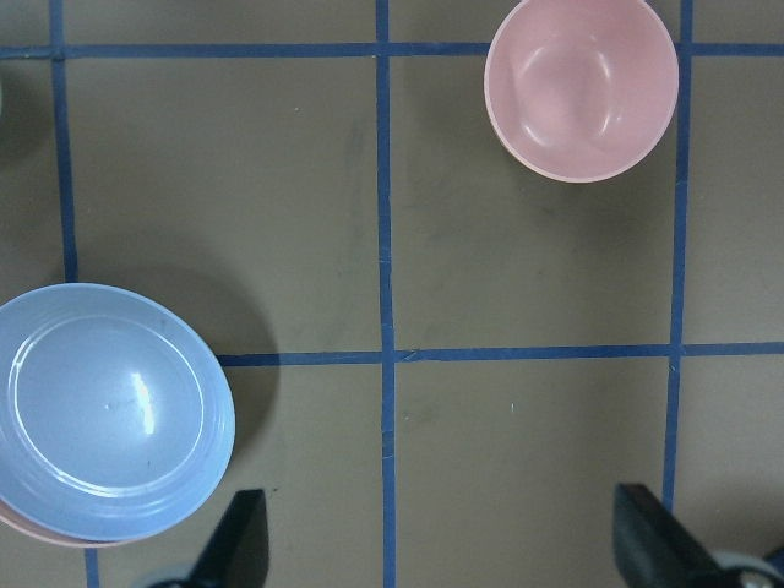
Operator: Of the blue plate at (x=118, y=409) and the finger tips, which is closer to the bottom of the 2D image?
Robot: the finger tips
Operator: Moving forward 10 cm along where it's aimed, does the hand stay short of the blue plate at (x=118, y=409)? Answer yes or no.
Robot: yes
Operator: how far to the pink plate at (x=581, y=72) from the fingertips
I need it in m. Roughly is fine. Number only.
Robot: 0.38
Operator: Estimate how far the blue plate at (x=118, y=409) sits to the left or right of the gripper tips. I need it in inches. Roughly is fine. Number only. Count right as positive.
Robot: -9
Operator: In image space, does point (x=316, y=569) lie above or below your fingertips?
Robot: below
